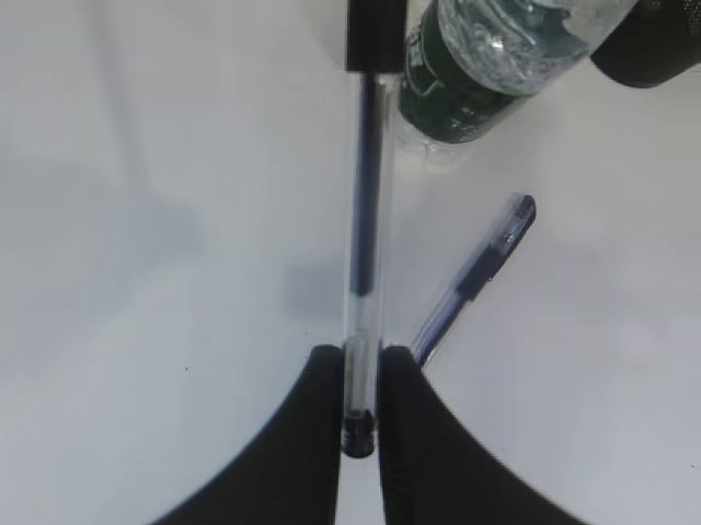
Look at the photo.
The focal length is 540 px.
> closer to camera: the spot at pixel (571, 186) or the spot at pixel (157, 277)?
spot at pixel (157, 277)
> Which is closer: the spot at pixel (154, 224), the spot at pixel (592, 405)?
spot at pixel (154, 224)
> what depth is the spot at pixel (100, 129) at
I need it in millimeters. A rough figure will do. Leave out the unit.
249
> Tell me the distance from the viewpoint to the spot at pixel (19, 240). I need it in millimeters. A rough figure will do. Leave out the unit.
234
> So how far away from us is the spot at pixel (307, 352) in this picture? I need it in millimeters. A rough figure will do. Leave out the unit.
257
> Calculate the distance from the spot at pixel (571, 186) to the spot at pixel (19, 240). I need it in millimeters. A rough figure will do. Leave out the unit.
280
